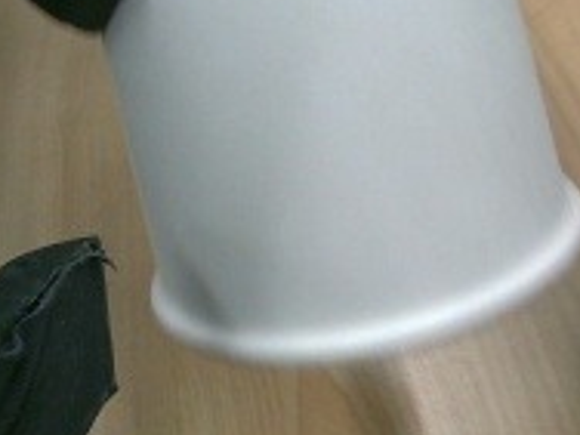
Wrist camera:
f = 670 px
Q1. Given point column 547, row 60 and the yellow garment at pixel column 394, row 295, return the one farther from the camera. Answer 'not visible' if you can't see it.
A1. not visible

Q2. How far is point column 510, row 211 from me, looking through this camera, in inches?
A2. 4.2

Q3. How far back from the lens is the cup at pixel column 340, row 115, in inches? Answer 'not visible' if you can't see it.
A3. 3.8

